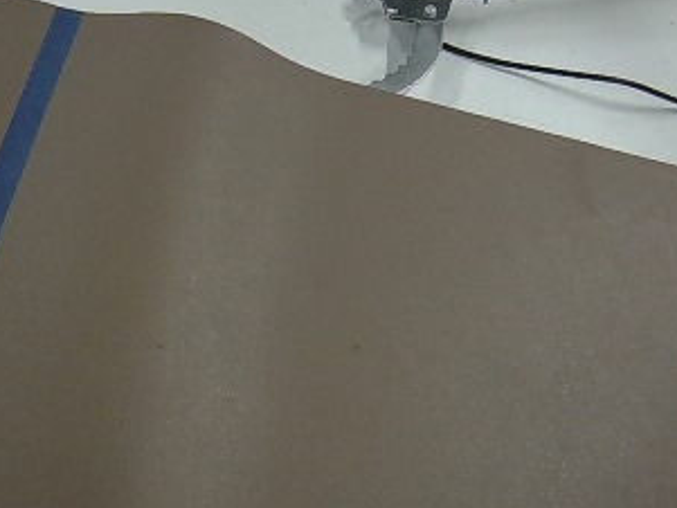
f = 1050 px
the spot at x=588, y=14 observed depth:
64 cm
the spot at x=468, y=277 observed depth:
35 cm
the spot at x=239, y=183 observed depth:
35 cm
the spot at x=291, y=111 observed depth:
38 cm
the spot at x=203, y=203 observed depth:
34 cm
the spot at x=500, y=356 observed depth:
34 cm
